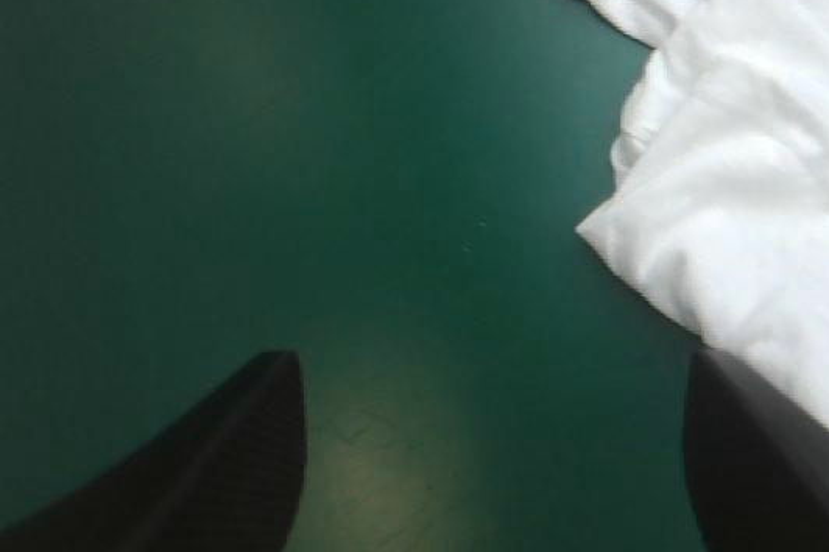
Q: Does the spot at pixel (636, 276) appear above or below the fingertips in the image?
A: above
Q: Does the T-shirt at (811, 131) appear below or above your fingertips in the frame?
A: above
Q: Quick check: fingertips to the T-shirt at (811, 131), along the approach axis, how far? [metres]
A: approximately 0.183 metres
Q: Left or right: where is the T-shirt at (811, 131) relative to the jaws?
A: right
